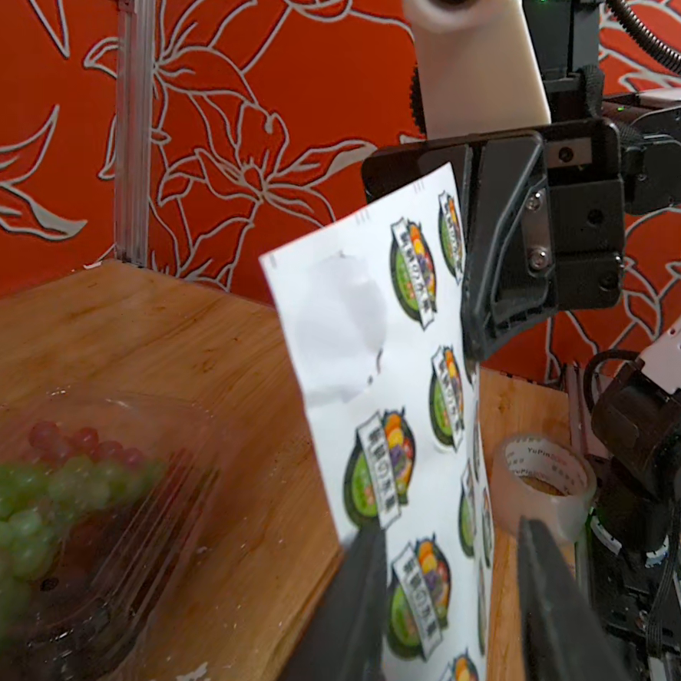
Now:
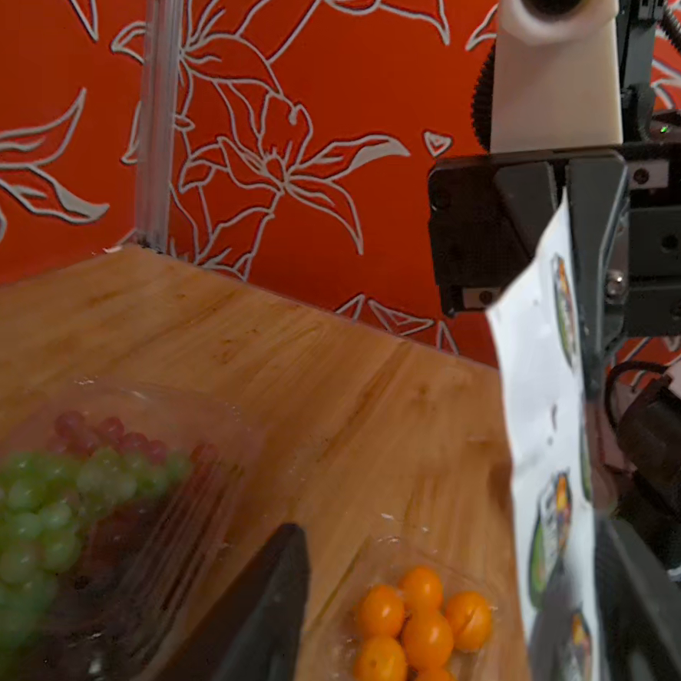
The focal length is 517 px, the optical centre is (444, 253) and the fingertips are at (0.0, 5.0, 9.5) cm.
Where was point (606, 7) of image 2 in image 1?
out of view
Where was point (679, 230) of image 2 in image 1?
[603, 204]
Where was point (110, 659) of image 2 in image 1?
[79, 658]
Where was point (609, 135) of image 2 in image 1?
[535, 117]
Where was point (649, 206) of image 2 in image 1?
[573, 183]
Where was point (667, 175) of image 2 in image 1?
[590, 151]
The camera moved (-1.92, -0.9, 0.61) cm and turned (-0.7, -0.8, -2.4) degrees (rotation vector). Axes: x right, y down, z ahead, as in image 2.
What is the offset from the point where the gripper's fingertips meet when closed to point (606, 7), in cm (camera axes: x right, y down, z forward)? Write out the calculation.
Match in image 1: out of view, so can't triangulate
Depth ≈ 16.3 cm
Right of the camera ≈ 5.1 cm
Down from the camera ≈ -7.3 cm
Offset = (right, down, depth) - fingertips = (5.1, -7.3, 16.3) - (0.0, 5.0, 9.5) = (5.1, -12.3, 6.8) cm
Would closing now pinch that exact spot? no
